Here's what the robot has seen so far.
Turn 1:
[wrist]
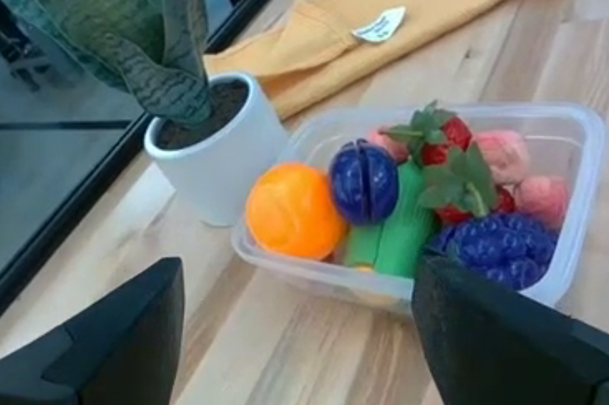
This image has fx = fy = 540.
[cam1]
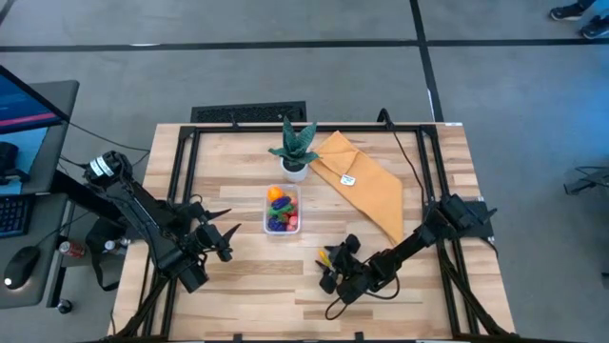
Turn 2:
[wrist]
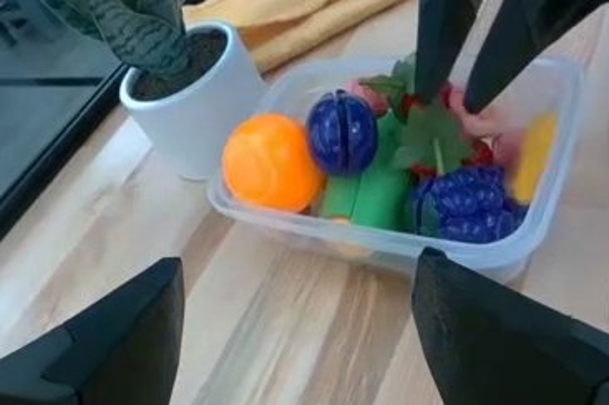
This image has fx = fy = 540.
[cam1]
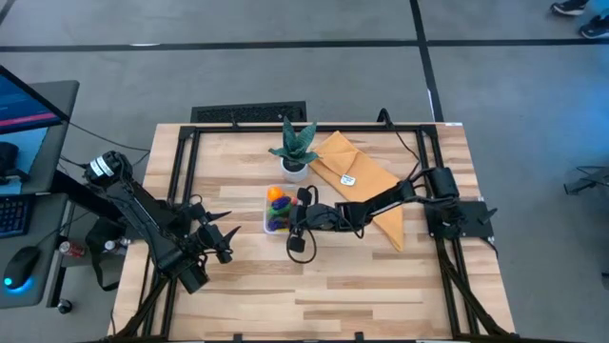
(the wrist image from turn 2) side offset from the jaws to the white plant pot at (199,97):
1.6 in to the left
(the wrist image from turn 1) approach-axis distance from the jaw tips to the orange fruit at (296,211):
6.2 in
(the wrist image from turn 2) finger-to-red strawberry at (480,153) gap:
7.5 in
